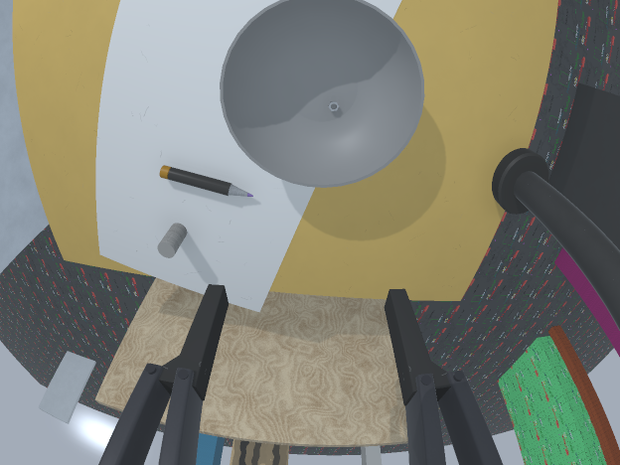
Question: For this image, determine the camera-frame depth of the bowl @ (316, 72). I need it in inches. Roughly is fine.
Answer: 10

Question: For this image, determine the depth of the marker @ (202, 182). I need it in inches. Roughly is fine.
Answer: 13

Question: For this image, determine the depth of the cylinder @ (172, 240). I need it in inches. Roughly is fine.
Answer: 14

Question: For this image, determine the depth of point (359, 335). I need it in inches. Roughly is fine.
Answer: 31

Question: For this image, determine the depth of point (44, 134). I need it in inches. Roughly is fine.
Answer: 11

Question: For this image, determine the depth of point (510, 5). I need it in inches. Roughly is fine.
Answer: 8

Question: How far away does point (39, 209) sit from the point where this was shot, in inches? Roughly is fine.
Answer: 19

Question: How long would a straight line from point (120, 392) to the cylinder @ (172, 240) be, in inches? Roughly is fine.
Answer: 20

